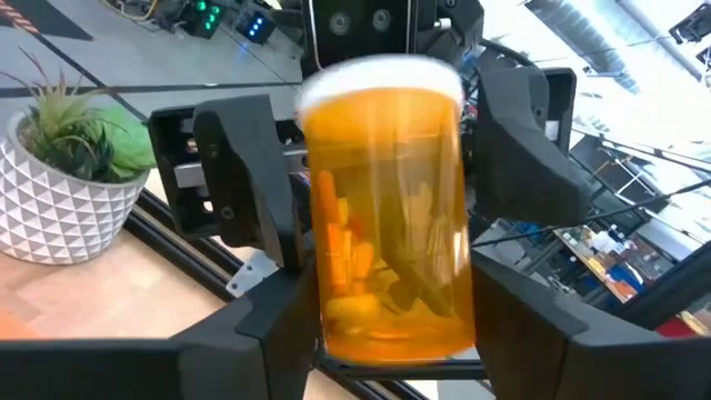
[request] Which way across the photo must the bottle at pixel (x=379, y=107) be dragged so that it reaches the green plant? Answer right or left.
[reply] Left.
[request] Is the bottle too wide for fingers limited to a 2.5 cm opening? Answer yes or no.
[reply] Yes.
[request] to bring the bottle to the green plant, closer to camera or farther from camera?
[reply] Farther.
